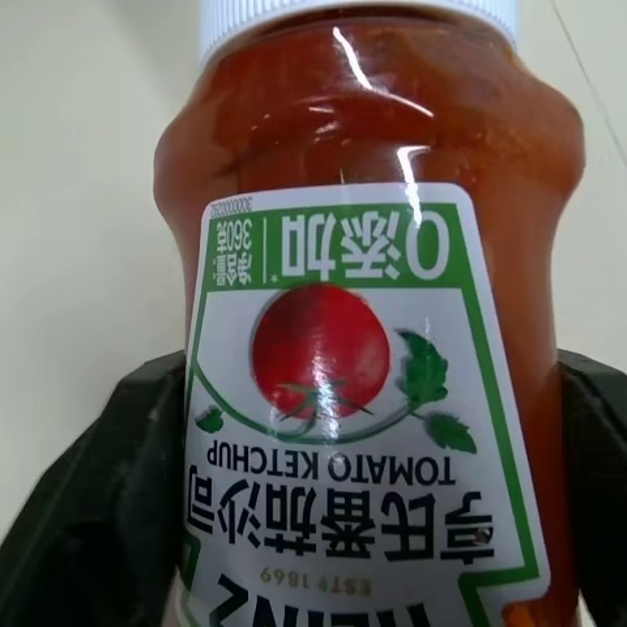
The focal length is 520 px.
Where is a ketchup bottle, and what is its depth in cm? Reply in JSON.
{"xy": [367, 169], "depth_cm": 6.2}
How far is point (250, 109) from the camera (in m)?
0.066
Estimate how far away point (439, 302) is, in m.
0.062
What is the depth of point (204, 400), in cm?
6.8
